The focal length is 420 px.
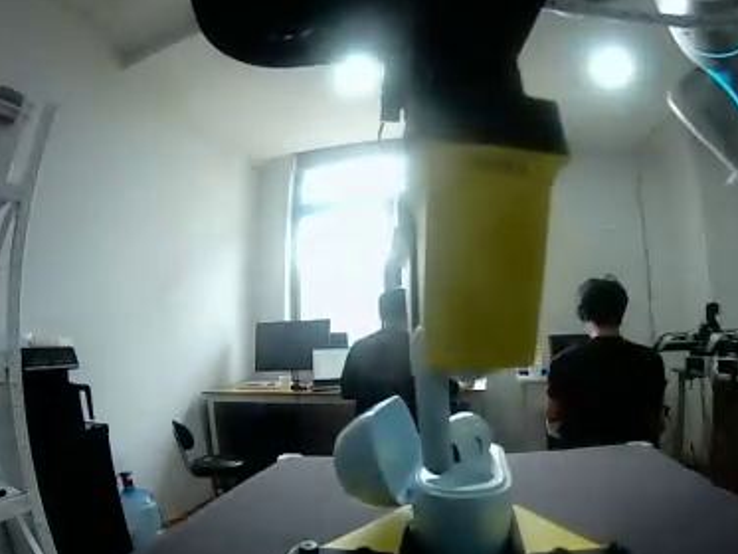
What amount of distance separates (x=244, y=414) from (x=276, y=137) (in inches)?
76.70

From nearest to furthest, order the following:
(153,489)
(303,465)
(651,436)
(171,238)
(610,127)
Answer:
(303,465)
(651,436)
(153,489)
(171,238)
(610,127)

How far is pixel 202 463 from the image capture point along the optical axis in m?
1.78

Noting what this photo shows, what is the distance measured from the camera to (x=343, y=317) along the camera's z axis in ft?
9.79

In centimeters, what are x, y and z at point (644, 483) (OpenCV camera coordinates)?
(35.0, 26.1, 40.2)

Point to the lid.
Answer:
(378, 448)

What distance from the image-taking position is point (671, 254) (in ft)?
8.34

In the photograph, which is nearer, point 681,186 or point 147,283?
point 147,283

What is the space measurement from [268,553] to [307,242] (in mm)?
2875

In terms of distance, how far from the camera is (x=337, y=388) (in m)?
2.26

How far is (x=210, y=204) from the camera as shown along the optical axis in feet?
8.95

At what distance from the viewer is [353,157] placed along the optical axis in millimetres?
3148

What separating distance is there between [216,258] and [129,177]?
915 mm

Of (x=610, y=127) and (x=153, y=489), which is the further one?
(x=610, y=127)

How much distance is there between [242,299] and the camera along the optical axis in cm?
300.6

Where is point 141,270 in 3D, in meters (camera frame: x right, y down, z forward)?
(-1.287, -0.094, 2.100)

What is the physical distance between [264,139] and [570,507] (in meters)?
3.04

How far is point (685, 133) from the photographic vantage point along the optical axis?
235.5 centimetres
